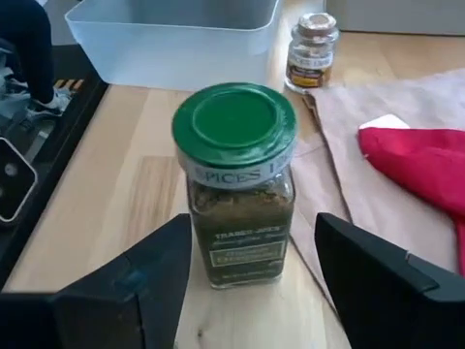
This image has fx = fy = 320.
Does the end effector need a leftward or rightward shift to align with the tan paper at pixel <462, 100>?
right
How far is the green-lidded jar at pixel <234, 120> from the end of the gripper fingers, in millimetres?
around 38 mm
Vertically, in the gripper's view, how far is the tan paper at pixel <462, 100> from the jaws' center line, in millimetres?
up by 22 mm
Would the gripper still be short of the tan paper at pixel <462, 100> after advancing 100 mm in the direction it points? (Y/N)
Y
